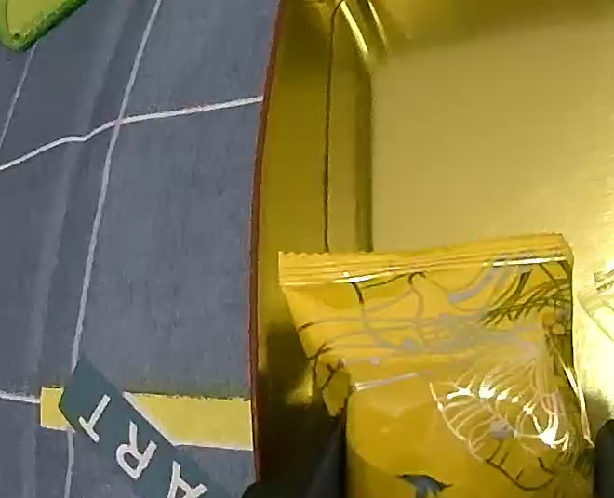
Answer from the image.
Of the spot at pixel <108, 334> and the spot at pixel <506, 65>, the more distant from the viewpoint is the spot at pixel <108, 334>.
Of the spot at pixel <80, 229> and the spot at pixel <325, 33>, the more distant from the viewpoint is the spot at pixel <80, 229>.
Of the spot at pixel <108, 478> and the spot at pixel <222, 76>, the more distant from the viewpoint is the spot at pixel <222, 76>.
